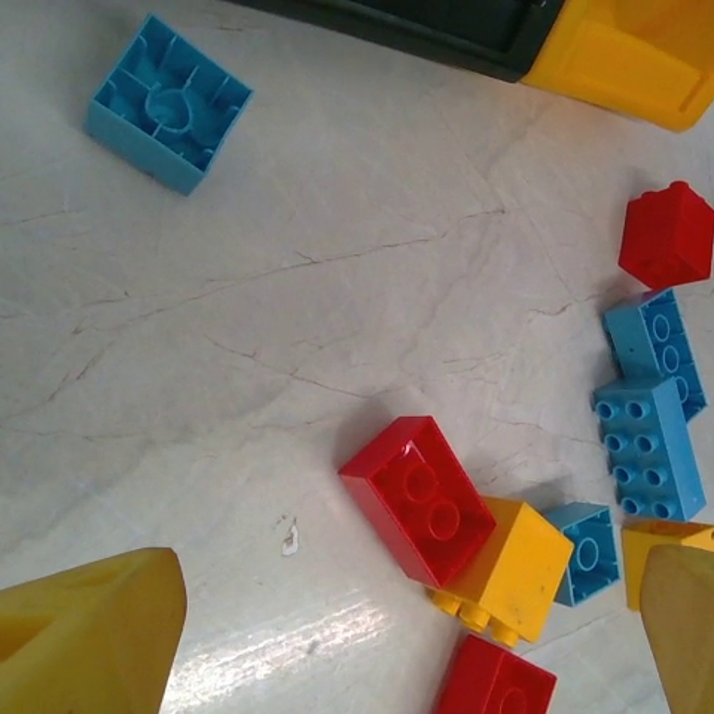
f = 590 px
Suppose the upturned pale blue brick at 170,104 got nudged directly toward the red cube at 668,237. Would it move to the right or left in the image? Answer: Right
If the image is split into two equal columns numbered 0 and 1 from the left, which holds the red cube at 668,237, column 0 or column 1? Answer: Column 1
In a top-to-bottom list of what's in the photo, would the red cube at 668,237 be placed after the upturned pale blue brick at 170,104? Answer: Yes
Switching this landscape shot to portrait by rotating it 90 degrees to the right, is the upturned pale blue brick at 170,104 above or below the red brick at 418,500? Answer: Above
Taking image rows numbered from the bottom, is the row of the long blue brick at 652,445 minus the row of the red cube at 668,237 positive or negative? Answer: Negative
Sweeping across the picture rightward, which of the red brick at 418,500 or the long blue brick at 652,445 gets touched first? Answer: The red brick
